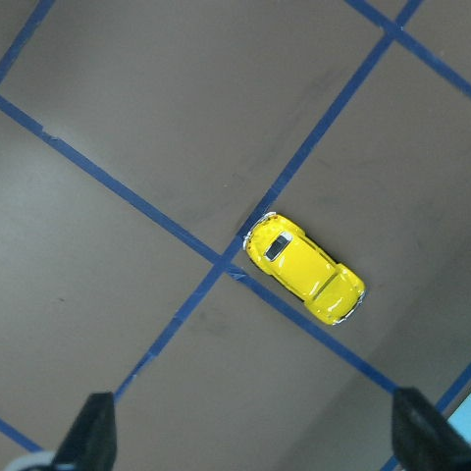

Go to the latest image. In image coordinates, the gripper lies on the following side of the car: left.
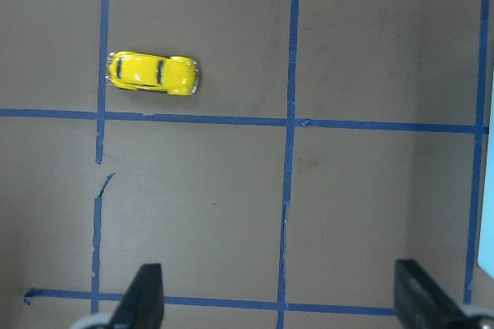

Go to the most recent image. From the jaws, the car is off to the left as seen in the photo.
